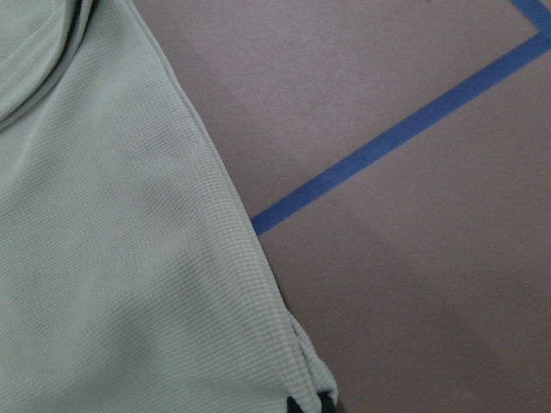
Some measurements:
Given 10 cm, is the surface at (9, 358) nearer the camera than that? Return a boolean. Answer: false
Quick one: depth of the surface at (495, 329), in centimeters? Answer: 17.1 cm
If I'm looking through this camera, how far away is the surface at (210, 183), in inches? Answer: 7.5 in
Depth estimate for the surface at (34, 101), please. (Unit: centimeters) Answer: 24.6 cm
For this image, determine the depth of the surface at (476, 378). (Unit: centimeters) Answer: 16.9 cm
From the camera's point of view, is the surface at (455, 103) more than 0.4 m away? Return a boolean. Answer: false
